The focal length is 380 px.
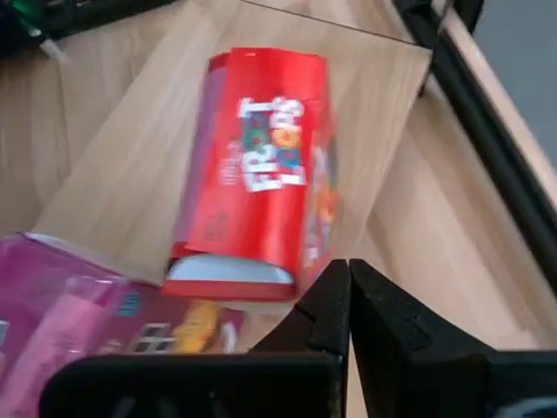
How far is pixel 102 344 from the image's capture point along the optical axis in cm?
10.3

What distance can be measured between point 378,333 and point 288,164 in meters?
0.052

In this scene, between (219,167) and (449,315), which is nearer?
(219,167)

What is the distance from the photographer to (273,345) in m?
0.061

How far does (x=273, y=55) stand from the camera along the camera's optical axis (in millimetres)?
109

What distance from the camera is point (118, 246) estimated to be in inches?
9.43

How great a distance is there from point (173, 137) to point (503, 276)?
23.7cm

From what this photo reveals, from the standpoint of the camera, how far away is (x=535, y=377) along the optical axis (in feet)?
0.106

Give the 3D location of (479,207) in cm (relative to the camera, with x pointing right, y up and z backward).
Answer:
(14.1, 0.1, -25.0)

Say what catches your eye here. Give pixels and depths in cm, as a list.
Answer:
- red box (257, 174): 10.1 cm

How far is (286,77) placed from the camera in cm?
10.7

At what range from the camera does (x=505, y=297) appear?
0.227 meters

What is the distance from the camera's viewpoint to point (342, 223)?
0.219m

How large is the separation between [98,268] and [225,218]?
0.120 ft

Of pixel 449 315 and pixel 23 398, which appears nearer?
pixel 23 398

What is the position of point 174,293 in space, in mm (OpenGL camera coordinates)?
(-27, -22, -103)

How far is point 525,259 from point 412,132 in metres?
0.119

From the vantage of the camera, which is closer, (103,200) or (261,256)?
(261,256)
